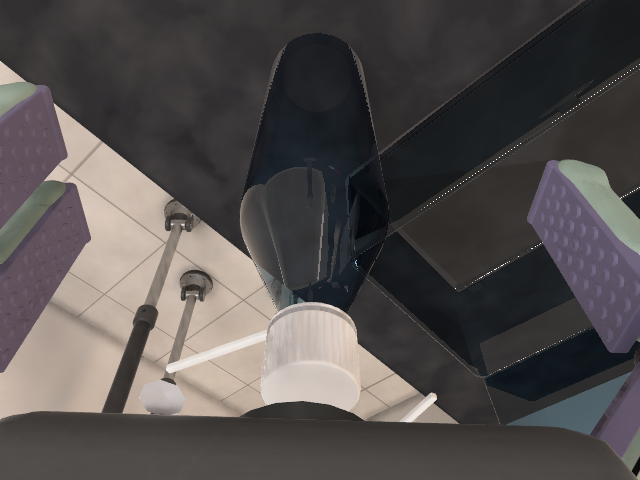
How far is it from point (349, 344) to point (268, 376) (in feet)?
0.092

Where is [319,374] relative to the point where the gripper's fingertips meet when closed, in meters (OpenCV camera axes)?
(0.003, 0.057, 0.023)

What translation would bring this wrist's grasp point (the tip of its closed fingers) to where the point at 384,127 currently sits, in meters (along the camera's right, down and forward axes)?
(0.055, -0.075, 0.275)

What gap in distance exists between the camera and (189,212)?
1333 millimetres

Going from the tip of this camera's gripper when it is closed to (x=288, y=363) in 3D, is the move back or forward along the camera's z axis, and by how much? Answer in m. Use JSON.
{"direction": "forward", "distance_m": 0.021}

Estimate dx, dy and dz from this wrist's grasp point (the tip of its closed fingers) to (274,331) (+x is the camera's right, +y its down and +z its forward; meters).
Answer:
(-0.012, 0.046, 0.036)

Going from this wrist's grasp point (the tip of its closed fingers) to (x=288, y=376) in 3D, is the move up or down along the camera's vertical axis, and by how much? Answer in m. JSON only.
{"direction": "down", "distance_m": 0.058}

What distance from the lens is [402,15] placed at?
13.97 inches

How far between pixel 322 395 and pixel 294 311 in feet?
0.095

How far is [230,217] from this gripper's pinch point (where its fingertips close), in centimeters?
33.8

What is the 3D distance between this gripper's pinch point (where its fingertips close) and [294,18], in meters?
0.265

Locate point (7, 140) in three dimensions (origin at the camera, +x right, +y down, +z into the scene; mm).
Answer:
(-63, -20, 102)

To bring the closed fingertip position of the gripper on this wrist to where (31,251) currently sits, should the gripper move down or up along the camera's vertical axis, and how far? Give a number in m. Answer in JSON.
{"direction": "down", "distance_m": 0.018}

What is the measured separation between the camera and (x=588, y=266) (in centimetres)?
10.8

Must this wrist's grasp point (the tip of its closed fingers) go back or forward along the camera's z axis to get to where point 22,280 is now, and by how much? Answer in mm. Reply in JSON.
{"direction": "back", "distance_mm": 23}

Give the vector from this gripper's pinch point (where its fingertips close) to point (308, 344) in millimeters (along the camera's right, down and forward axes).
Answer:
(0, 48, 25)

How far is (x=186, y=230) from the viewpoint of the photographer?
1.308 metres

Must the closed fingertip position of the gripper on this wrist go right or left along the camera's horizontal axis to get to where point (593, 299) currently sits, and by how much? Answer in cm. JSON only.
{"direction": "right", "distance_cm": 6.1}

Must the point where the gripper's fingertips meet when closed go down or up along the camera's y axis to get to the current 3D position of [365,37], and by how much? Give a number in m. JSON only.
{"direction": "up", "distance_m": 0.130}
